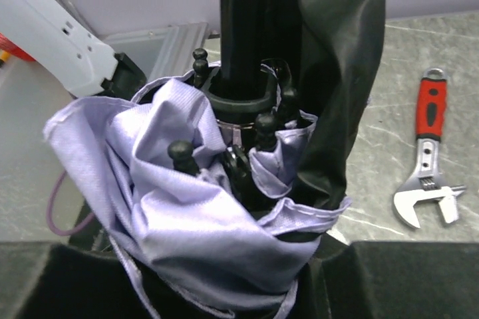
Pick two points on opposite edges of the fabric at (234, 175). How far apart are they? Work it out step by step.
Actual span ≈ 5.3 cm
Edge pixels: (115, 247), (311, 130)
Span in the image = √((311 − 115)² + (247 − 130)²) = 228 px
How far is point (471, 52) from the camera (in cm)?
44.5
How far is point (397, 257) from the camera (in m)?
0.033
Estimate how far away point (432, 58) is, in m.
0.456
